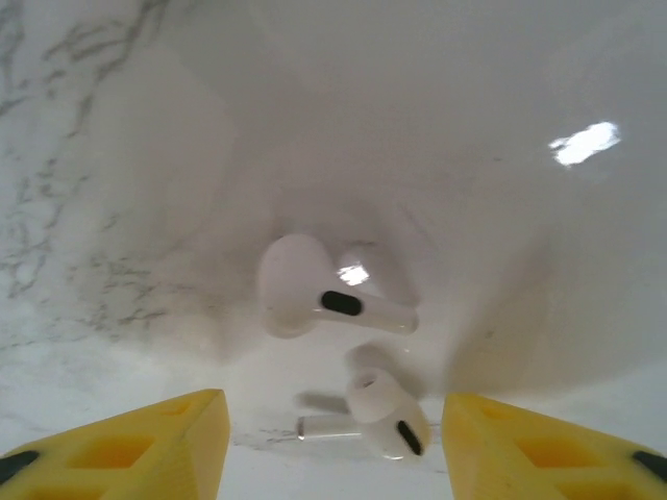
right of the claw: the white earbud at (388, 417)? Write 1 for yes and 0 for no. 1
